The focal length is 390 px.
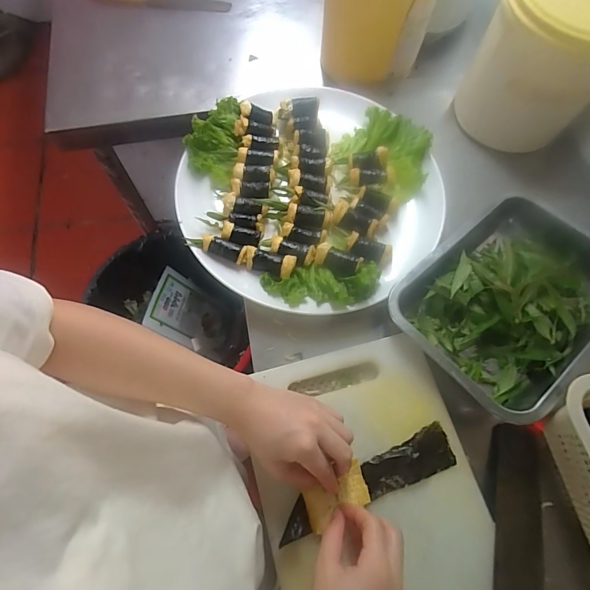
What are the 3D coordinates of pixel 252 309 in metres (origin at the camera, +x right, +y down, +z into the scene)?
(-0.053, 0.017, 0.470)

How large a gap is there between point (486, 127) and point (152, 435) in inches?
22.91

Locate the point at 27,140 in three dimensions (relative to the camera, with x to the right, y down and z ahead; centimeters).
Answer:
(-107.8, -62.3, 148.2)

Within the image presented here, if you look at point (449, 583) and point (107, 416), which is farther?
point (449, 583)

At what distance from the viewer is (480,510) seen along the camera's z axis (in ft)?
1.317

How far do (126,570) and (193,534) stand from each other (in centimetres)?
8.3

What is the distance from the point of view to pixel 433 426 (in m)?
0.424

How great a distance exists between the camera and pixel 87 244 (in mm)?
1482

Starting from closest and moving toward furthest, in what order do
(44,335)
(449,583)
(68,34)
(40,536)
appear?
(40,536), (44,335), (449,583), (68,34)

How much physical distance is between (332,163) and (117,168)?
458mm

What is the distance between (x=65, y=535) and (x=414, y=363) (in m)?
0.358

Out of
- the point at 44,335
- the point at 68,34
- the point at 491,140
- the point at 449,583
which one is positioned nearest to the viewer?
the point at 44,335

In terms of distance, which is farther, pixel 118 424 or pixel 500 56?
pixel 500 56

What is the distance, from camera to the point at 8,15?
1.491 metres

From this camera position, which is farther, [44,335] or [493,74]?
[493,74]

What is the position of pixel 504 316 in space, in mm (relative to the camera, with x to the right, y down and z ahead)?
(232, 23, 442)

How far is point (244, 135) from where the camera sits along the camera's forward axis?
51.7 cm

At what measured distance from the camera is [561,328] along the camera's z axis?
43.7 cm

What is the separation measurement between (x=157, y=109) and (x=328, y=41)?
30.9cm

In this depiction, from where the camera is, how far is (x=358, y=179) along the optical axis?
515 mm

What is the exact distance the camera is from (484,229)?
0.515 metres

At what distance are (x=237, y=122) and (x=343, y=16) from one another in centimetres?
25.1

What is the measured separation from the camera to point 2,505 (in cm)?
17.3
